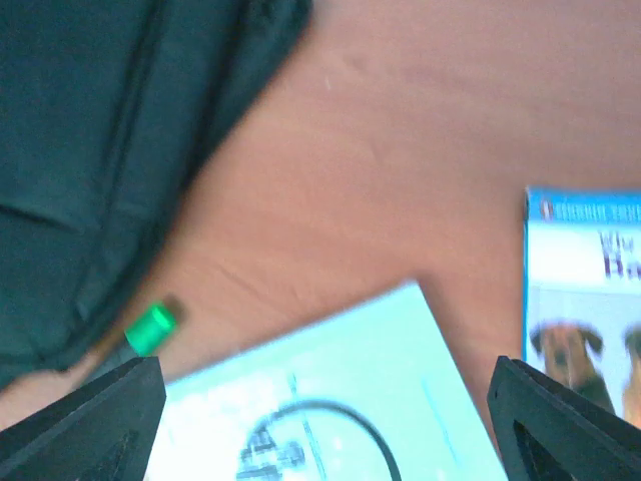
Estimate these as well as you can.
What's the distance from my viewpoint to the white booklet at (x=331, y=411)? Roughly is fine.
25 centimetres.
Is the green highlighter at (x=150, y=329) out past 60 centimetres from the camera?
No.
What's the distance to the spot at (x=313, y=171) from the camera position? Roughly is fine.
31 centimetres.
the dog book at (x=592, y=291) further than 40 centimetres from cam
No.
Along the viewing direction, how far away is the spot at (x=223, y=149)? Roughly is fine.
33 centimetres.
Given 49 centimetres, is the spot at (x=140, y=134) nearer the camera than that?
Yes.
